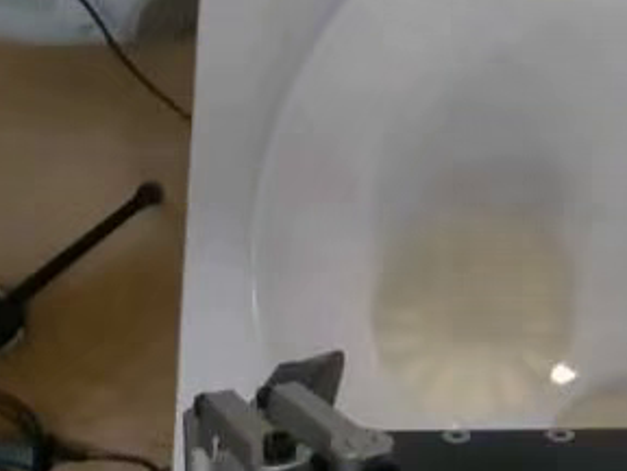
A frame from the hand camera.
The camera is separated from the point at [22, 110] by one hundred fourteen centimetres.
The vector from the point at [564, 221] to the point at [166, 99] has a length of ninety centimetres.
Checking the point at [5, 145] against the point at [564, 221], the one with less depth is the point at [564, 221].
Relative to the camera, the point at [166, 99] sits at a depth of one hundred ten centimetres.
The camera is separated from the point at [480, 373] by twenty-nine centimetres.
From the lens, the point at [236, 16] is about twenty-nine centimetres away.
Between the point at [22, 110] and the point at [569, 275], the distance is one hundred two centimetres.
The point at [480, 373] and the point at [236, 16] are seventeen centimetres apart.
